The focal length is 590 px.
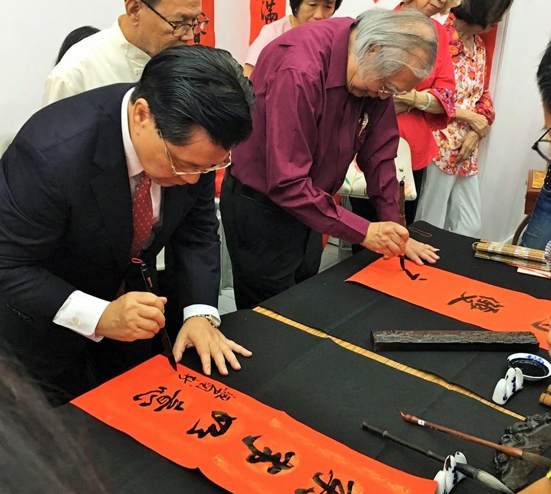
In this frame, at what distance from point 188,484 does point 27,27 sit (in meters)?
2.04

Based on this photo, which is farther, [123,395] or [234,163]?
[234,163]

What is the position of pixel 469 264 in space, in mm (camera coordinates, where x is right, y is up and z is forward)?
(578, -51, 1760)

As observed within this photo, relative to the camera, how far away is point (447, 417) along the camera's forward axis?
1.09 m

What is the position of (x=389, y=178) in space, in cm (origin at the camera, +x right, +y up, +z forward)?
(37, 22, 192)

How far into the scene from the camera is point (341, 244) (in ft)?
11.9

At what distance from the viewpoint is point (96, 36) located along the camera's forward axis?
1.82m

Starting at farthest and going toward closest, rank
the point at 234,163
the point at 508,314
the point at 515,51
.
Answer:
the point at 515,51 > the point at 234,163 > the point at 508,314

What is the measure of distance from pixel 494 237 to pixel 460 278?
2511mm

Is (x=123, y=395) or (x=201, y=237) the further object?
(x=201, y=237)

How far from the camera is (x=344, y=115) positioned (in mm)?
1710

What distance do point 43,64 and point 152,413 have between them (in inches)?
73.0

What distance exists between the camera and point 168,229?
140 cm

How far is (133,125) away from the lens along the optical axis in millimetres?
1175

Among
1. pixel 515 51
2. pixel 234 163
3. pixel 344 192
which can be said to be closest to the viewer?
pixel 234 163

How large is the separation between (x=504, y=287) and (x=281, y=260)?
0.65m

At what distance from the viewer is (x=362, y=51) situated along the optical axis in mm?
1560

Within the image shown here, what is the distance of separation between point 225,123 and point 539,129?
3411mm

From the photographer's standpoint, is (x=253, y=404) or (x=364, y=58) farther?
(x=364, y=58)

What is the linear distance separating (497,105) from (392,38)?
2.12m

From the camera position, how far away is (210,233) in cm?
155

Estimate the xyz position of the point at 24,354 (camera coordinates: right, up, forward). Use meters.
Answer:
(-0.55, -0.24, 1.30)

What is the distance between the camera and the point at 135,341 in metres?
1.47
